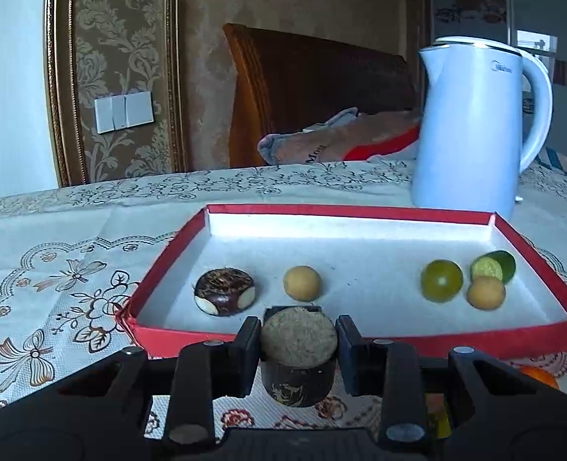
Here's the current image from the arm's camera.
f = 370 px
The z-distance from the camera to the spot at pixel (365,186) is 21.6 in.
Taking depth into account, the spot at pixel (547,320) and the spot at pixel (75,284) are 16.3 in apart.
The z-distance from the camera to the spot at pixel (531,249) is 11.2 in.
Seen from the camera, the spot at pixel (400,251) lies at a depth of 13.7 in.
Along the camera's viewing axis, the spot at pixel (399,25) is 93.2 in out.
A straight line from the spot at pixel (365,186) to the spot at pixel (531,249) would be 11.7 in long.
